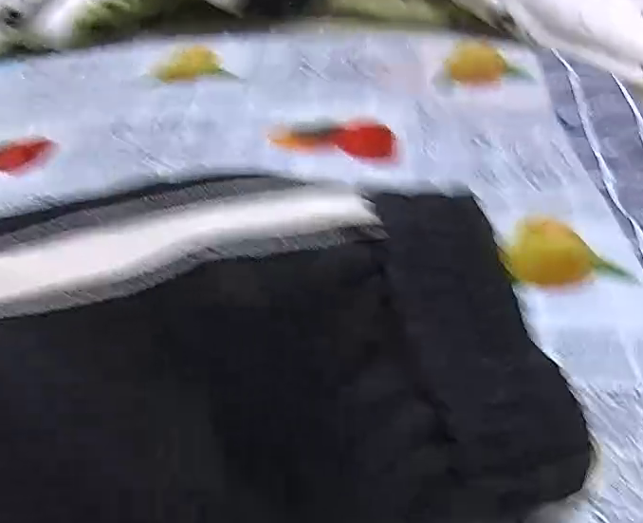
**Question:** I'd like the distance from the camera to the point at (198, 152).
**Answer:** 15.0 inches.

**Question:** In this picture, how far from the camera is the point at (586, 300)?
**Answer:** 11.3 inches.

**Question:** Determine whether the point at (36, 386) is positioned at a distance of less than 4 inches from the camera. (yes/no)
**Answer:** No.

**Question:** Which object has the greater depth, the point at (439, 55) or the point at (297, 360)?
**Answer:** The point at (439, 55).

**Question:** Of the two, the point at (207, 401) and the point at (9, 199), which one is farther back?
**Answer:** The point at (9, 199).

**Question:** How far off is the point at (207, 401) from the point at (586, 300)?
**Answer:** 7.9 inches.

